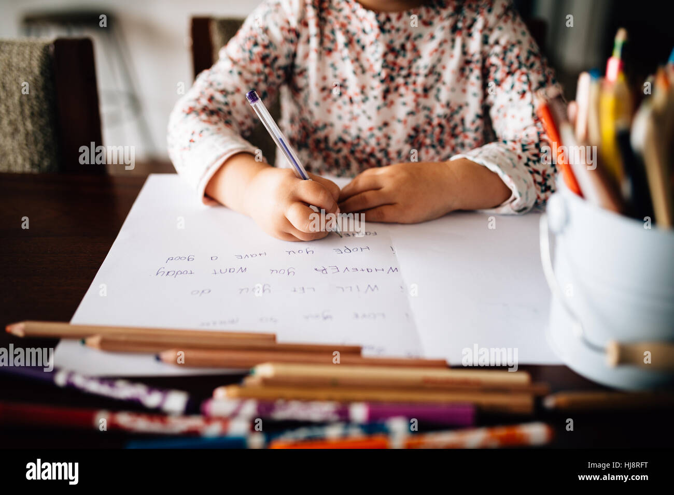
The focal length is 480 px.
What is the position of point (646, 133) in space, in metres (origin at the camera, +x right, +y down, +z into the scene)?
(0.15, -0.06, 0.23)

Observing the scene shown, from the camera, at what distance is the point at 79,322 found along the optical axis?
0.32 metres

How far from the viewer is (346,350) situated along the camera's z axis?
29 centimetres

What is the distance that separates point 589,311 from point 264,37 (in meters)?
0.54

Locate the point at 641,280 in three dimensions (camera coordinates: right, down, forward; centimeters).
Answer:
(16, 2, 25)

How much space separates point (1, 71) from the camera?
0.64m

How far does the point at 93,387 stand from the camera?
27 centimetres

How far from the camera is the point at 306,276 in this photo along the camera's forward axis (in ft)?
1.26

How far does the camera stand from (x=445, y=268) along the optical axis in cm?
40

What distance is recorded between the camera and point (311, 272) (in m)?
0.39

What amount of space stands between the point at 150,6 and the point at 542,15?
1392mm

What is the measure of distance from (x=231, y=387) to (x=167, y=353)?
5cm

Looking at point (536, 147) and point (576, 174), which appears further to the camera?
point (536, 147)

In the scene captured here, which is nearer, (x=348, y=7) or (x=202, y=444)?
(x=202, y=444)

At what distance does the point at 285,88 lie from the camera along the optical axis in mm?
746

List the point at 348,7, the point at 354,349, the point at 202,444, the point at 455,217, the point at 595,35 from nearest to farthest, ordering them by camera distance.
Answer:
the point at 202,444 → the point at 354,349 → the point at 455,217 → the point at 348,7 → the point at 595,35

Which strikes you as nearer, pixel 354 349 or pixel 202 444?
pixel 202 444

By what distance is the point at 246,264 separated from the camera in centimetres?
40

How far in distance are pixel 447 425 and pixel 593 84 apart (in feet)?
0.64

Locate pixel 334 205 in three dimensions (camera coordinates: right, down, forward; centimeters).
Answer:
(0, -4, 44)

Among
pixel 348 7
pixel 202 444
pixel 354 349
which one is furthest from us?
pixel 348 7

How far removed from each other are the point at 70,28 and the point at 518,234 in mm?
1814

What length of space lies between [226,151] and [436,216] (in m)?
0.23
